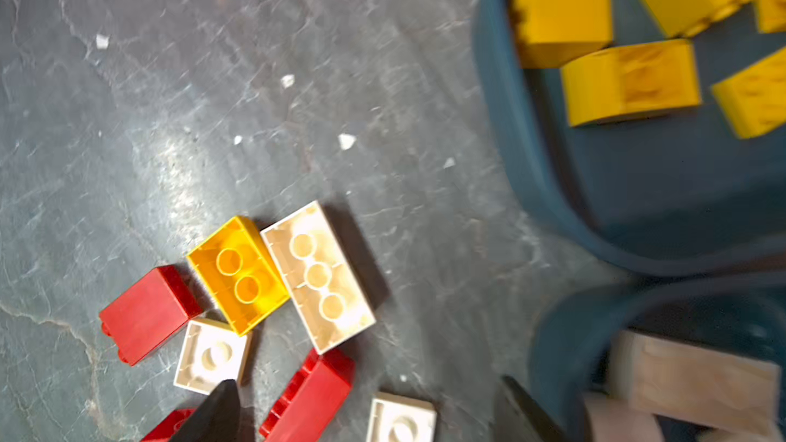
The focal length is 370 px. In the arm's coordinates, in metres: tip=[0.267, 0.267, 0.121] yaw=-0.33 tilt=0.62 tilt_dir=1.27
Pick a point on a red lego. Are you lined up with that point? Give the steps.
Red lego: at (299, 417)
Where the gripper would land if lowered straight down: (361, 331)
Offset right in the image ≈ -0.029 m
Offset up in the image ≈ -0.034 m
Image right, in the arm's axes = (cos(yaw), sin(yaw)) = (cos(-0.33), sin(-0.33)) = (0.946, -0.324)
Image up, in the arm's axes = (-sin(yaw), cos(yaw)) = (0.324, 0.946)
Move = offset right × image right + offset up × image up = -0.029 × (0.946, -0.324) + (-0.034) × (0.324, 0.946) = (-0.038, -0.023) m
Target = tip + move = (0.267, 0.267) + (-0.038, -0.023) = (0.229, 0.244) m
Length of the move = √((-0.038)² + (-0.023)²) = 0.044 m
Lined up (within 0.02 m)? 0.044 ≥ 0.02, so no
